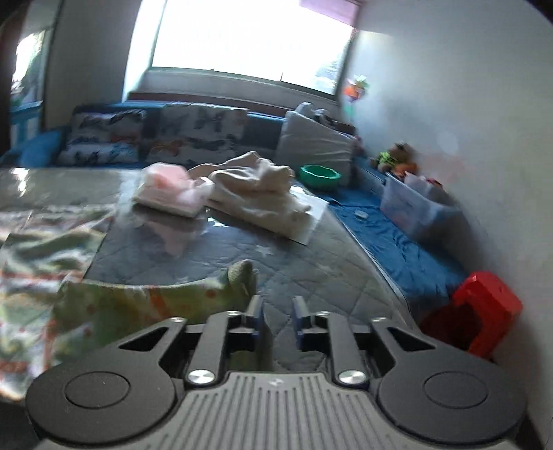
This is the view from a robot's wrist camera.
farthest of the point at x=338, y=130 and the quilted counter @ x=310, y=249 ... The point at x=338, y=130.
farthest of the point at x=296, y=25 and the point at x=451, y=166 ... The point at x=296, y=25.
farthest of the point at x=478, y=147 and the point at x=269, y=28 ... The point at x=269, y=28.
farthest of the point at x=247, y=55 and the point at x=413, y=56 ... The point at x=247, y=55.
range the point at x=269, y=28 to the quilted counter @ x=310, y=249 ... 286 cm.
